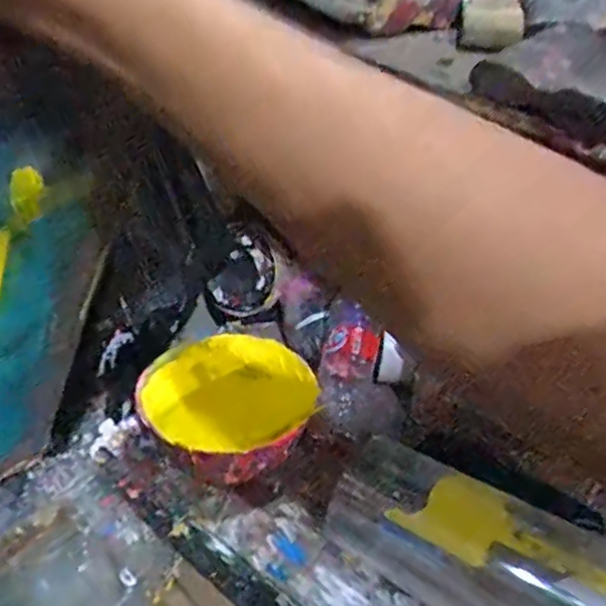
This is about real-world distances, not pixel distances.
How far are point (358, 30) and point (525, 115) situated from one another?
0.130 meters

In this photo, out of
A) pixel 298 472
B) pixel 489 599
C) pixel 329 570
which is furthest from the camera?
pixel 298 472

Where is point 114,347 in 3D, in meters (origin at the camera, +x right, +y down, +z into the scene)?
(-0.208, 0.049, 0.686)

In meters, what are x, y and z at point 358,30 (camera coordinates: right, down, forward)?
(0.036, -0.177, 0.404)

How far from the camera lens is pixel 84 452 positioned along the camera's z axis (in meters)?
0.651

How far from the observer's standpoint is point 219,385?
26.84 inches

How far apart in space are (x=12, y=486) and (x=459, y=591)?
0.427 meters

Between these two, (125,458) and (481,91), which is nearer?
(481,91)

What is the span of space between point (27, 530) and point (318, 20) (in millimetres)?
495

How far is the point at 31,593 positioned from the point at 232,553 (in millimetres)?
168

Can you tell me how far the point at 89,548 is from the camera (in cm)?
54.7

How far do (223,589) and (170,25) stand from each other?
1.570 ft

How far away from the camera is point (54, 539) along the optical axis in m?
0.554

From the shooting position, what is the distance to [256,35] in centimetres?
16.4

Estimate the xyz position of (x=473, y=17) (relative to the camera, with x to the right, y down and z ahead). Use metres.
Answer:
(0.123, -0.206, 0.448)

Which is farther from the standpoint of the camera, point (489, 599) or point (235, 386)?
point (235, 386)

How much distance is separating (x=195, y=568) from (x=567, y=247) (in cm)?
47.7

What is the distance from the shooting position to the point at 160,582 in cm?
52.6

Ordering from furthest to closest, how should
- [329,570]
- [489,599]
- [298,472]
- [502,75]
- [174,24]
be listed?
1. [298,472]
2. [329,570]
3. [489,599]
4. [502,75]
5. [174,24]

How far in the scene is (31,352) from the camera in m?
0.391

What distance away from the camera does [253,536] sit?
56.2 centimetres

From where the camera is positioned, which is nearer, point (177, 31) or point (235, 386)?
point (177, 31)

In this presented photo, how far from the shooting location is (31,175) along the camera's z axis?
0.254 m
